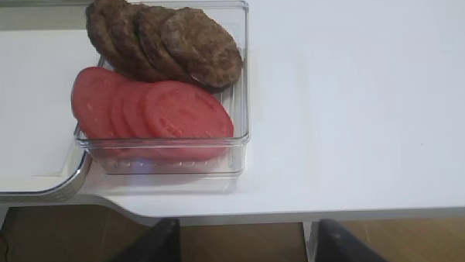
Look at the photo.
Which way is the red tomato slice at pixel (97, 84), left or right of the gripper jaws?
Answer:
left
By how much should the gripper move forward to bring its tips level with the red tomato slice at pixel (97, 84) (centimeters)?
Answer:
21.2 cm
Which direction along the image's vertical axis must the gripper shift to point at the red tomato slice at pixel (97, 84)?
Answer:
up
